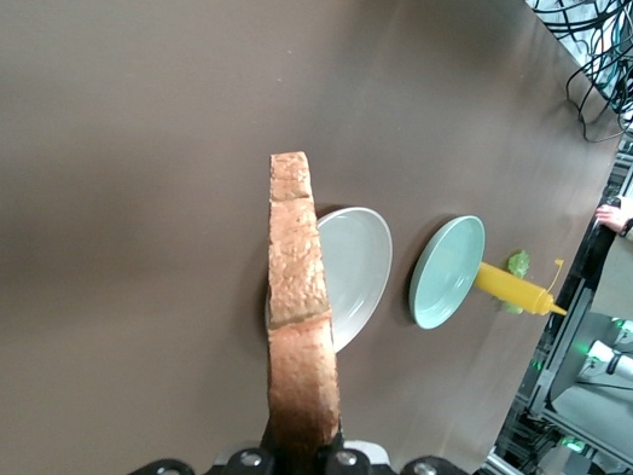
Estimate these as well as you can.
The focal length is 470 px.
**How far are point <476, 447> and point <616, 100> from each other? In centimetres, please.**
Roughly 106.9 cm in a straight line.

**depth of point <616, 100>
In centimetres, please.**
It's about 112.0 cm away.

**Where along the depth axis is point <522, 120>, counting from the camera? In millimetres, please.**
Close to 802 mm.

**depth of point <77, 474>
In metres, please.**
Maybe 0.415 m.

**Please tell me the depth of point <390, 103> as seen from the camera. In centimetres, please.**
Estimated at 53.2 cm.

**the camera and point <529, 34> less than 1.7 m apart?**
yes

